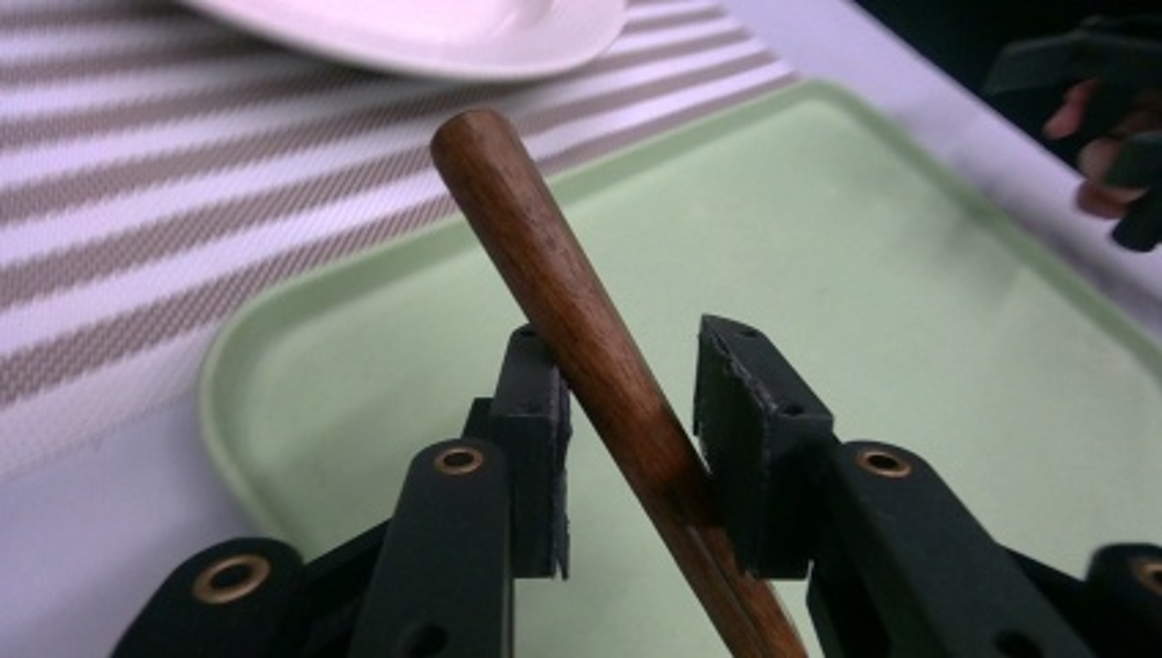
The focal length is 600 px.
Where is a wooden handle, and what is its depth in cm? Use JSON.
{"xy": [494, 182], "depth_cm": 8.0}
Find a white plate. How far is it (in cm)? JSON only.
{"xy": [563, 37], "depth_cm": 22.6}
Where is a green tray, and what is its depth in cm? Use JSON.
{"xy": [776, 220], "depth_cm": 26.3}
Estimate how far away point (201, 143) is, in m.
0.173
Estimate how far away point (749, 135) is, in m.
0.297
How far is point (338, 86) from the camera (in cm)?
20.8
